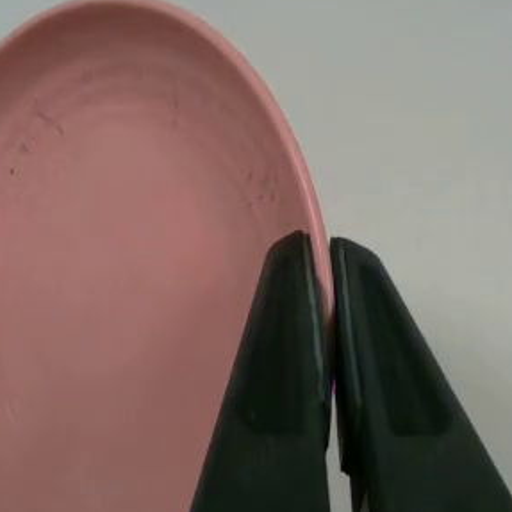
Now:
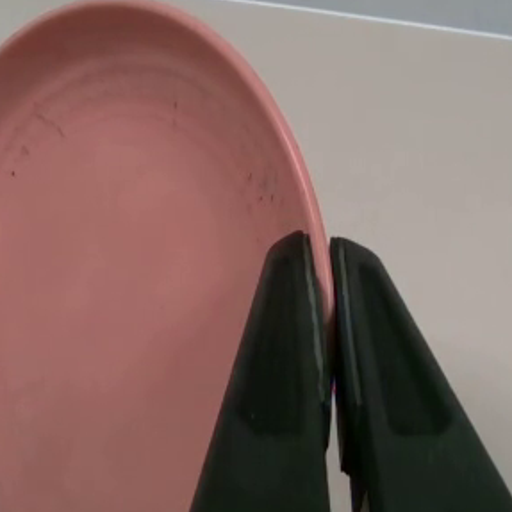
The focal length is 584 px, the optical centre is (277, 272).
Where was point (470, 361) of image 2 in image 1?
[477, 319]
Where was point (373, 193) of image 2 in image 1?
[374, 144]
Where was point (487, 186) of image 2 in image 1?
[494, 134]
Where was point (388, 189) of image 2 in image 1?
[389, 140]
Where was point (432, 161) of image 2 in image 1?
[435, 108]
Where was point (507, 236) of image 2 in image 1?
out of view
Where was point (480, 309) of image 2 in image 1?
[488, 264]
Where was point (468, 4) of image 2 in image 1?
out of view
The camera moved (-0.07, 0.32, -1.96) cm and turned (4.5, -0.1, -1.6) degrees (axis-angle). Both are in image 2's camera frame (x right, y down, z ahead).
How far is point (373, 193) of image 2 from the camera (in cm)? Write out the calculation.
Match in image 1: (374, 144)
Lens distortion: small
With the camera's turn undone = (374, 144) rotated by (-4.5, 0.1, 1.6) degrees = (377, 194)
Shift in x = 377 - 373 = 4 px, too small to triangulate
Estimated depth: about 51.4 cm
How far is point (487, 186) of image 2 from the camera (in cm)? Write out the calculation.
Match in image 1: (494, 134)
Lens distortion: small
With the camera's turn undone = (494, 134) rotated by (-4.5, 0.1, 1.6) degrees = (495, 188)
Shift in x = 495 - 487 = 8 px, too small to triangulate
Estimated depth: about 52.0 cm
